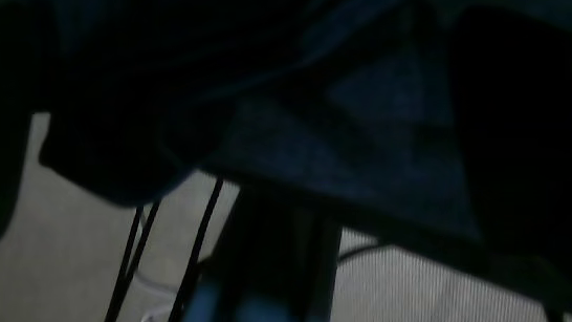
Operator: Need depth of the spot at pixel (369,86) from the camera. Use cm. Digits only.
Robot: 14.6
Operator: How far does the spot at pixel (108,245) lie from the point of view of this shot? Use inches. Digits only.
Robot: 47.9
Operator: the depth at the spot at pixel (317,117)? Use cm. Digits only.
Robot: 15.2
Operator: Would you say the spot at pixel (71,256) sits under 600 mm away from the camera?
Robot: No
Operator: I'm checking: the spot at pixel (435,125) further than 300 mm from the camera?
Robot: No
